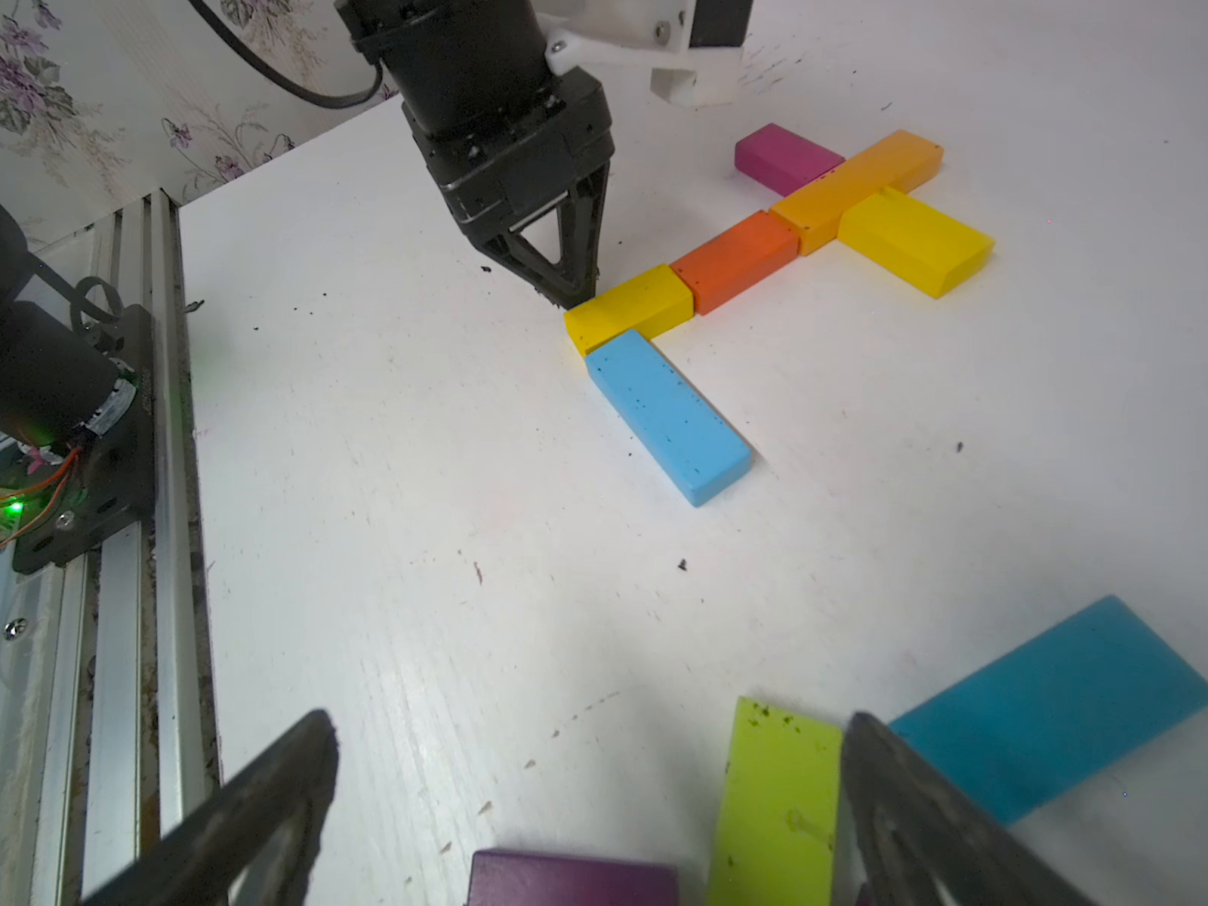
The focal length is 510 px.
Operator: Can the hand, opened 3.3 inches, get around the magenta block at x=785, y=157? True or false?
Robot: True
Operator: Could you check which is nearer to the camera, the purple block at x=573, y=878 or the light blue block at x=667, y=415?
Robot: The purple block
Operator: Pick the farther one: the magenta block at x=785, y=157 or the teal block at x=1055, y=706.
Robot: The magenta block
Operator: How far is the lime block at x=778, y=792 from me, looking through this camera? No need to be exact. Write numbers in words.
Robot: Six inches
